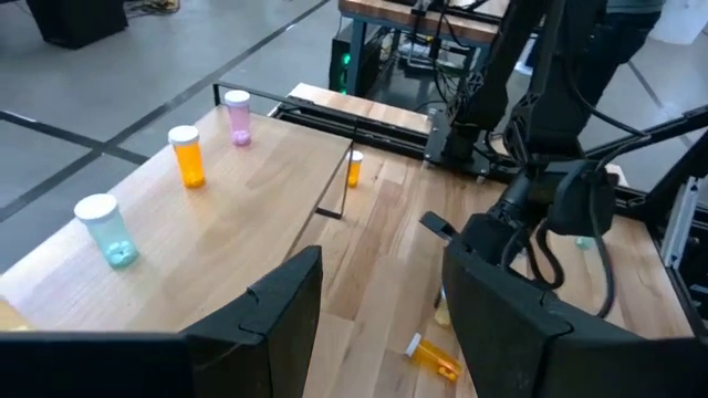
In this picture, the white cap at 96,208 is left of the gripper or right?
left

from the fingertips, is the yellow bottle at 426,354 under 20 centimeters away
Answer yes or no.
no

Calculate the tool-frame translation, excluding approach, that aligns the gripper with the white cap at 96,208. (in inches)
left by 8.0 inches, down by 1.5 inches

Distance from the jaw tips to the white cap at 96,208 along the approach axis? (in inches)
5.9 inches

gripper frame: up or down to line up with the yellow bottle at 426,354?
down

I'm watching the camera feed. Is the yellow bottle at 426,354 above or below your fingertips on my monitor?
below

